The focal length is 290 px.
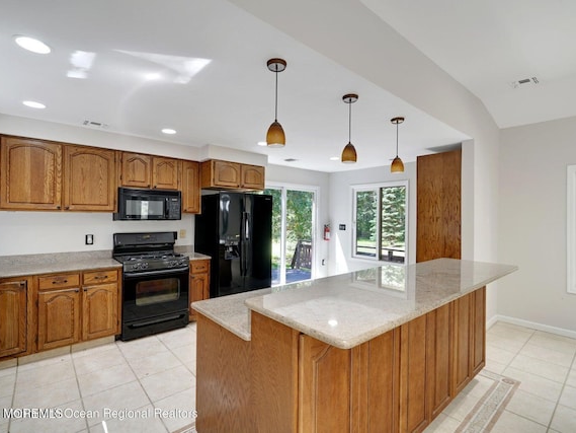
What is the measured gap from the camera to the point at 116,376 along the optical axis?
2657mm

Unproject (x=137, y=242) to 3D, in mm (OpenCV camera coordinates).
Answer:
(-1976, 344, 3842)

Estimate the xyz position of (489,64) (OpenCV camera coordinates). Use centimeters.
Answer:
(189, -143, 278)

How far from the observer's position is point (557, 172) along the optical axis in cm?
371

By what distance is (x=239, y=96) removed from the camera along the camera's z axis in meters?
2.40

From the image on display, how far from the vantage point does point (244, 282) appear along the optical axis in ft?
13.9

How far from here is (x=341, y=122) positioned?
300cm

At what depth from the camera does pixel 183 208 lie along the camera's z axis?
13.4 feet

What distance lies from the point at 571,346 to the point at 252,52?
458 cm

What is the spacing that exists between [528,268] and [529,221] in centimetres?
62

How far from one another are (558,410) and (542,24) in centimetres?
295

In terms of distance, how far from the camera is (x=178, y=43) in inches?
66.4

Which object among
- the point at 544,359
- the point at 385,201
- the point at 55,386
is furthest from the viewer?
the point at 385,201

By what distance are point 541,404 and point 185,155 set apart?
14.7 ft

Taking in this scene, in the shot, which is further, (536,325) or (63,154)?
(536,325)

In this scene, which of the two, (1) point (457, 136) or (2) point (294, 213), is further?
(2) point (294, 213)

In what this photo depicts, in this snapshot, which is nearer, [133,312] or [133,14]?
[133,14]

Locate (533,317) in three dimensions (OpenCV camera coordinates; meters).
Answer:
(3.26, 1.34, 3.92)

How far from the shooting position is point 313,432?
1224 mm

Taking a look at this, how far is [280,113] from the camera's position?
108 inches

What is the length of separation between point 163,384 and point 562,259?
15.5ft

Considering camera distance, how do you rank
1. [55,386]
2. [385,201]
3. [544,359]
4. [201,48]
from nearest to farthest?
[201,48]
[55,386]
[544,359]
[385,201]

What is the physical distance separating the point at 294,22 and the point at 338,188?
486 cm
